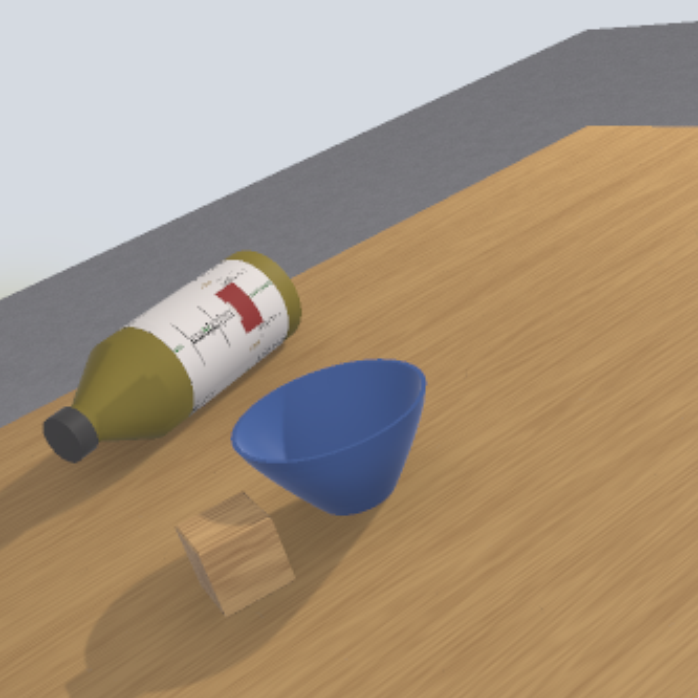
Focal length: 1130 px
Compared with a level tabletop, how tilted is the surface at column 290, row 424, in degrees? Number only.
60
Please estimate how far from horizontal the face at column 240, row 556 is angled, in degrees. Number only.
90
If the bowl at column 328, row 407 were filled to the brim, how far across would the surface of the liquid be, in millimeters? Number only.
93
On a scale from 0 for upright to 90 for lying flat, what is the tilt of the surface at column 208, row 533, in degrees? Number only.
90
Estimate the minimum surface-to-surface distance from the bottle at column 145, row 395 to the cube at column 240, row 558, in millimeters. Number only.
149
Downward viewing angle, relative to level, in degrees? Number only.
22
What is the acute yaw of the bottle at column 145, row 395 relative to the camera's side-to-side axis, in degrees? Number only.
55
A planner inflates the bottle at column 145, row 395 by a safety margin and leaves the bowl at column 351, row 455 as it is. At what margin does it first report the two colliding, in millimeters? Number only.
108
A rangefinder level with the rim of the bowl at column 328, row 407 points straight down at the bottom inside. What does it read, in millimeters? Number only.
45
